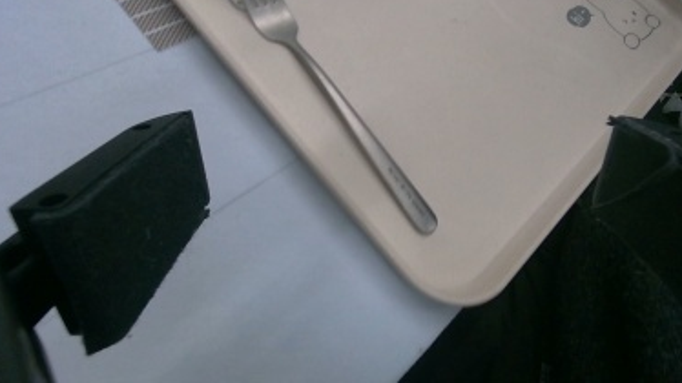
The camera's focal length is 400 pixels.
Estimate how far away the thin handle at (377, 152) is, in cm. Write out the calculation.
True size: about 12.3 cm
Edge pixels: (304, 48), (431, 230)
Apparent size = sqrt((431 - 304)^2 + (230 - 48)^2) = 222 px
Distance from the camera = focal length * true size / apparent size = 400 * 12.3 / 222 = 22.2 cm
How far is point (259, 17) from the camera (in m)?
0.227
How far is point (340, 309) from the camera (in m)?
0.174
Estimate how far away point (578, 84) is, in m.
0.282
